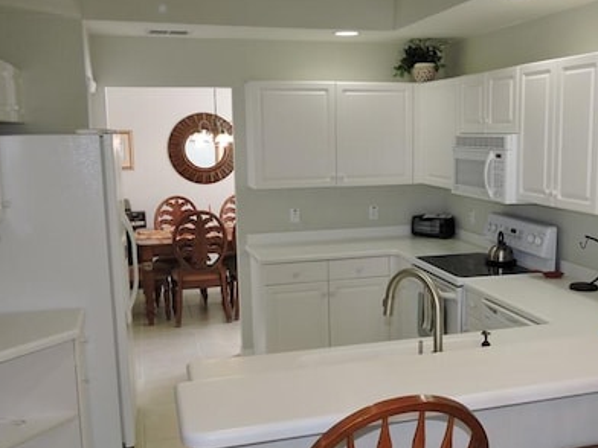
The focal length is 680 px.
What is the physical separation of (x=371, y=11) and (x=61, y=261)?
241 cm

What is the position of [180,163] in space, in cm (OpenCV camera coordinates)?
(-138, -71, 820)

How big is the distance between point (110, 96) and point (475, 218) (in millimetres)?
4946

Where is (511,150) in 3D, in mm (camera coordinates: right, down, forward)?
(1135, -395, 3529)

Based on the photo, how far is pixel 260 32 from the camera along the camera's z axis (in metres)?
4.43

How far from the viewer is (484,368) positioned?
1.94 metres

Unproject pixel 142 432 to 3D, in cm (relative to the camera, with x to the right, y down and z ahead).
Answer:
(-89, 120, 398)

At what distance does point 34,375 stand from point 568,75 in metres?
2.79

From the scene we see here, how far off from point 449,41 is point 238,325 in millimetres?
3065

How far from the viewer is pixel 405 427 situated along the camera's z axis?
1.84 meters

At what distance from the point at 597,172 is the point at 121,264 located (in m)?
2.31

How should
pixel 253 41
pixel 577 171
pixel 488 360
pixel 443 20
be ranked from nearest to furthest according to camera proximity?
1. pixel 488 360
2. pixel 577 171
3. pixel 443 20
4. pixel 253 41

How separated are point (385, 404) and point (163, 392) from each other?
3516mm

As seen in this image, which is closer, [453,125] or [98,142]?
[98,142]

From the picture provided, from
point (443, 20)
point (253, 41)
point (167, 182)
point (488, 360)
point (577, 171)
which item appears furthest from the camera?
point (167, 182)

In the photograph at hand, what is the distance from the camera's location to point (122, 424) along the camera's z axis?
3542 millimetres

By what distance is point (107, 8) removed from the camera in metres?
3.99

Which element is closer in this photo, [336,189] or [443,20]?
[443,20]

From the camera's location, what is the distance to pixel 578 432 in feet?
6.44

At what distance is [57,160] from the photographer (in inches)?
129

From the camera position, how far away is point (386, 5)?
4.32 meters

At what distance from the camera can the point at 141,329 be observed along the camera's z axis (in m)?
6.19

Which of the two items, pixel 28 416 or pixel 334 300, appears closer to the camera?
pixel 28 416
